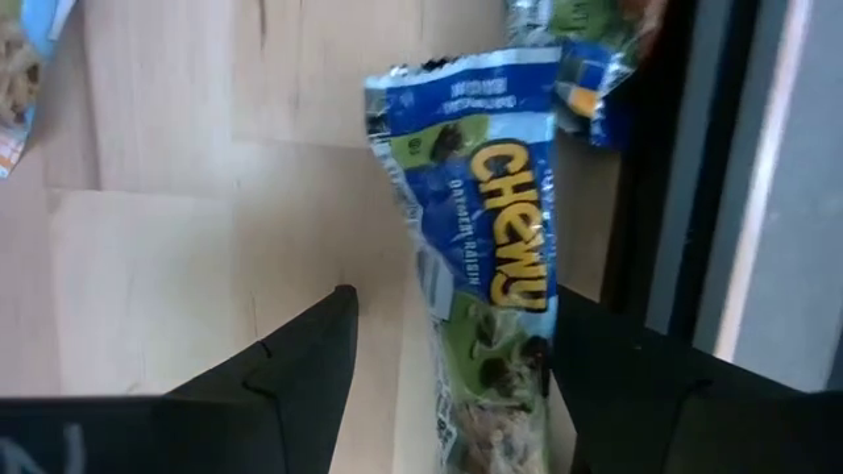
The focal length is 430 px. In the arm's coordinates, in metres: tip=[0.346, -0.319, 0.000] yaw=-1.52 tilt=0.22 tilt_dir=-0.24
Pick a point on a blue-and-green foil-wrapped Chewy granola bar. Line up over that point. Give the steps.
Blue-and-green foil-wrapped Chewy granola bar: at (490, 277)
Going straight down, the gripper lands at: (460, 307)
Offset right in the image ≈ 0.002 m
Offset up in the image ≈ 0.014 m
Image right, in the arm's axes = (cos(yaw), sin(yaw)) = (cos(-1.52), sin(-1.52)) = (0.051, -0.999)
Image up, in the arm's axes = (-sin(yaw), cos(yaw)) = (0.999, 0.051)
Move = offset right × image right + offset up × image up = 0.002 × (0.051, -0.999) + 0.014 × (0.999, 0.051) = (0.014, -0.001) m
New position = tip + move = (0.346, -0.319) + (0.014, -0.001) = (0.360, -0.320) m
Distance to move = √(0.014² + (-0.001)²) = 0.014 m
Already lined up (within 0.02 m)? 0.014 < 0.02, so yes
